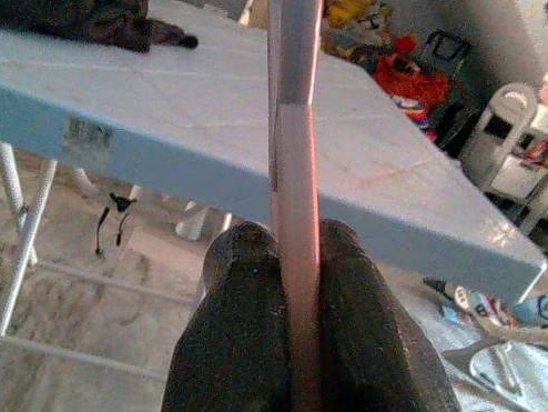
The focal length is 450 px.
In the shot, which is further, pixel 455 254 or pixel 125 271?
pixel 125 271

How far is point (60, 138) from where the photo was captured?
286mm

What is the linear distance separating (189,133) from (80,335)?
834mm

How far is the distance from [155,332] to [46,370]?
25.6 cm

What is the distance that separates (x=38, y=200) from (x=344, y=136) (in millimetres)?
548

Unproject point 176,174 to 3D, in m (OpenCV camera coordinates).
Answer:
(-0.065, -0.021, 0.302)

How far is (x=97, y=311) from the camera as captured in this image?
1057 mm

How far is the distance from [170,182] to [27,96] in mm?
104

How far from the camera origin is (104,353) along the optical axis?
0.966m

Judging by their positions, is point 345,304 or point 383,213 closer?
point 345,304

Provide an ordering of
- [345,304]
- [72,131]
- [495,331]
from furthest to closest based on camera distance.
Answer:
1. [495,331]
2. [72,131]
3. [345,304]

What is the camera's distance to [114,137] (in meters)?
0.288

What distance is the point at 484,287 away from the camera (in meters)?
0.365

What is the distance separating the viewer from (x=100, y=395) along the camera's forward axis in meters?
0.887

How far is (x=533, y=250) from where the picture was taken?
37.4 centimetres

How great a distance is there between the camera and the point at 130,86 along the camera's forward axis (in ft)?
1.160

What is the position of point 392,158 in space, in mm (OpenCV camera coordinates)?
(123, -50, 480)

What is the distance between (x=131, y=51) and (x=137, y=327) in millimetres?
788

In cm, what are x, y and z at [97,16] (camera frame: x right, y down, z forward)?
(-16.0, -17.2, 40.1)

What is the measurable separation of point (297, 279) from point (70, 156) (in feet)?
0.861

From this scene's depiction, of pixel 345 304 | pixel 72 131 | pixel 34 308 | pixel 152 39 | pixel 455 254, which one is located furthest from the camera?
pixel 34 308

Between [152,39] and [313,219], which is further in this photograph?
[152,39]

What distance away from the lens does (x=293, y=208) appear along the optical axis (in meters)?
0.079
